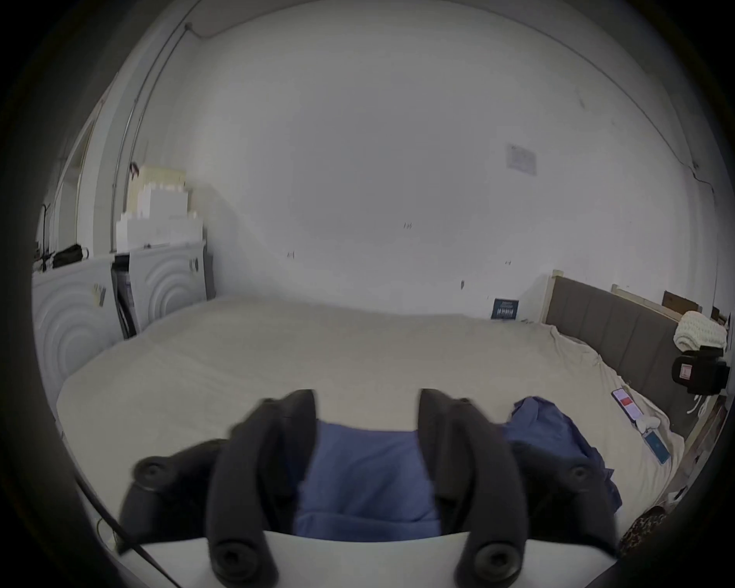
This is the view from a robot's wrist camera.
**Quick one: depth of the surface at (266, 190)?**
~1.123 m

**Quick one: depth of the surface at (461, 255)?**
~1.114 m

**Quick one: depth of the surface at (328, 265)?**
~1.196 m

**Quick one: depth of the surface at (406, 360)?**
~0.680 m

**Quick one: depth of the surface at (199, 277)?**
~1.111 m

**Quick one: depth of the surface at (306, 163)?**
~1.065 m

